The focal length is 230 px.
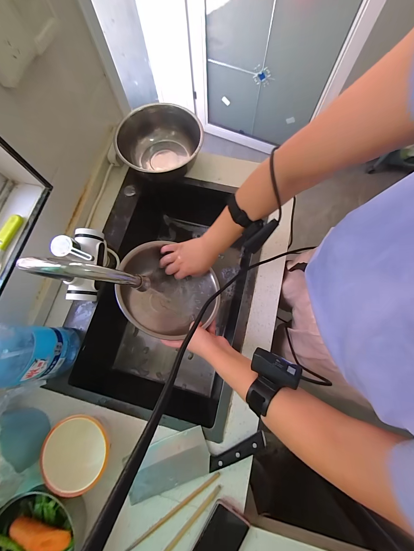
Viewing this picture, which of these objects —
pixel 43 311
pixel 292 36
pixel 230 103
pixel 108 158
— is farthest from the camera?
pixel 230 103

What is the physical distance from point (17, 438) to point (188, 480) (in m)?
0.36

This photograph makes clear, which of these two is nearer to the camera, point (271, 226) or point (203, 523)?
point (271, 226)

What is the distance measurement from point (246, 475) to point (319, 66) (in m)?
1.73

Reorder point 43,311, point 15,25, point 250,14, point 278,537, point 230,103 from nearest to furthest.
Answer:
point 15,25, point 278,537, point 43,311, point 250,14, point 230,103

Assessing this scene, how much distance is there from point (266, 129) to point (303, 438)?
163.9cm

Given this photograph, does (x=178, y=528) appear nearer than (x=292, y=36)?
Yes

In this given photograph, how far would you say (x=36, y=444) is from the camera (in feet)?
1.62

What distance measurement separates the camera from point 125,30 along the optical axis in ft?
4.12

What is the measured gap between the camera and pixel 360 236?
0.833ft

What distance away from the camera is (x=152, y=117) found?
25.99 inches

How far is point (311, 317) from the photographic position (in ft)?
1.32

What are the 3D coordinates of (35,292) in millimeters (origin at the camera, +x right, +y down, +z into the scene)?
(-421, 42, 554)

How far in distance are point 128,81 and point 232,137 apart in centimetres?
77.7

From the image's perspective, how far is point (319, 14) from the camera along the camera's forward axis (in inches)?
38.54

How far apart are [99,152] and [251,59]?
95.5cm

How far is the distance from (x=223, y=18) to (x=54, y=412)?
5.293ft

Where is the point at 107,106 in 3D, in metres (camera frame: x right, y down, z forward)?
(-0.288, -0.489, 0.653)

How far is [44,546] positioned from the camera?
408 mm

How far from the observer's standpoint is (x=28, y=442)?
0.48 meters

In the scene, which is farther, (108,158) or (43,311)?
(108,158)

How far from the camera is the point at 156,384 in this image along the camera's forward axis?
0.69 metres

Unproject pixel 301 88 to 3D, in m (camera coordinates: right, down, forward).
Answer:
(0.524, -1.037, 1.249)
